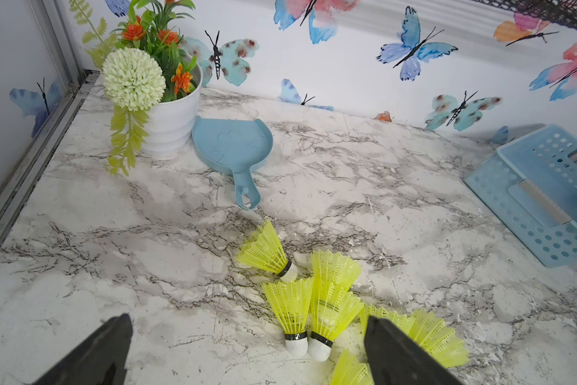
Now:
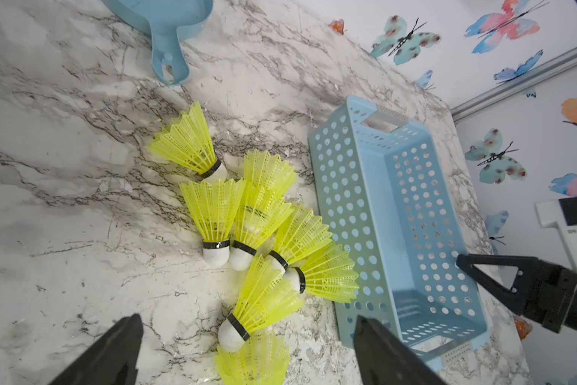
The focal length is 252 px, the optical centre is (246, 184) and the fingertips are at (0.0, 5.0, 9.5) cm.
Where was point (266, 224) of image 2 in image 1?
[338, 316]
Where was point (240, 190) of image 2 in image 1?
[310, 287]
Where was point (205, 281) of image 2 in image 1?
[290, 370]
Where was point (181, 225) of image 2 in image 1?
[265, 319]
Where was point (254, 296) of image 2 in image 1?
out of view
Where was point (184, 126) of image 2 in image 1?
[260, 241]
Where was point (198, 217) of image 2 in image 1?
[278, 311]
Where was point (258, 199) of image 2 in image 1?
[329, 293]
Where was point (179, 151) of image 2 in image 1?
[258, 260]
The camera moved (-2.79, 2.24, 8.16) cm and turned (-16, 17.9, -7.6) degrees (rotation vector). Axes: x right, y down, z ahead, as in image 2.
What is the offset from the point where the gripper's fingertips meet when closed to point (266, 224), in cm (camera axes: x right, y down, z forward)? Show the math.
Match in image 1: (338, 316)
Lens distortion: small
With the camera's turn undone = (338, 316) rotated by (16, -17.9, 7.6) degrees = (240, 236)
Disparity in x = 240 - 266 = -26 px
Pixels from centre = 240 - 246 = -6 px
Depth = (focal length * move right - pixels from centre * move ahead) / disparity = (252 * (-2.79) - (-6) * 8.16) / (-26) = (-703.08 - (-48.96)) / (-26) = -654.12 / (-26) = 25.2 cm
Right of the camera: about 2.0 cm
Down from the camera: about 3.7 cm
Offset = (right, down, depth) - fingertips = (2.0, 3.7, 25.2) - (0.0, 5.0, 9.5) = (2.0, -1.3, 15.7) cm
Is that point where the fingertips would close? no
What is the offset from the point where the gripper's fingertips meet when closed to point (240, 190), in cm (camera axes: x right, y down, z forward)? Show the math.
Match in image 1: (310, 287)
Lens distortion: small, but non-square pixels can throw off triangulation
Depth: about 24.4 cm
Right of the camera = (x - centre x) * depth / focal length = (240 - 246) * 24.4 / 252 = -0.6 cm
Down from the camera = (y - centre y) * depth / focal length = (190 - 184) * 24.4 / 252 = 0.6 cm
Offset = (right, down, depth) - fingertips = (-0.6, 0.6, 24.4) - (0.0, 5.0, 9.5) = (-0.6, -4.4, 14.9) cm
Is that point where the fingertips would close? no
